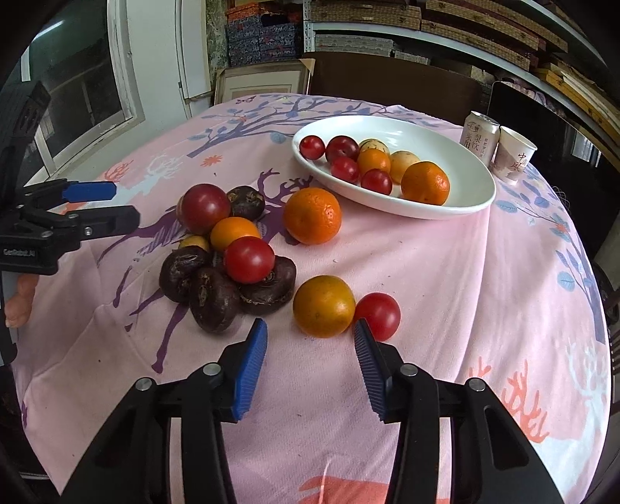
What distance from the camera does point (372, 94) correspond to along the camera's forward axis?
899 mm

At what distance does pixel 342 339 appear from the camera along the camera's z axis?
144 mm

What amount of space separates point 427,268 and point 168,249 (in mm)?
231

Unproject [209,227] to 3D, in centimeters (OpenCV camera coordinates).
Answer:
(-7.7, -2.8, 16.8)

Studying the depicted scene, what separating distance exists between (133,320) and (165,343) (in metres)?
0.04

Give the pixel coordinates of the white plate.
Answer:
[465,202]

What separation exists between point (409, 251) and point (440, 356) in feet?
0.30

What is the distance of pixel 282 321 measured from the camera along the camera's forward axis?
152 millimetres

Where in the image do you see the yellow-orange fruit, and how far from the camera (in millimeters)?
[323, 306], 126 millimeters

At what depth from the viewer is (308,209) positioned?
0.17 m

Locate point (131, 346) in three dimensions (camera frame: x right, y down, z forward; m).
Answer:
(-0.134, 0.061, 0.132)

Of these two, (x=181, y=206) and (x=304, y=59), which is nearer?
(x=181, y=206)

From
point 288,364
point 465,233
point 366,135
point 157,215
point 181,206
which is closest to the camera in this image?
point 288,364

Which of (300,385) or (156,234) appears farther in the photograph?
(156,234)

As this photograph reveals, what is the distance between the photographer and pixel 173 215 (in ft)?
0.75

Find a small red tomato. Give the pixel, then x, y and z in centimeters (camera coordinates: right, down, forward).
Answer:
[378,315], at (3.8, 2.9, 13.0)

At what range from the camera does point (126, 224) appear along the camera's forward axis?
116 millimetres

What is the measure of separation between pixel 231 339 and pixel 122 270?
0.476 feet

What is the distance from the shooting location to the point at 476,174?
0.24 m

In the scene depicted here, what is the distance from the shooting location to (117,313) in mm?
150
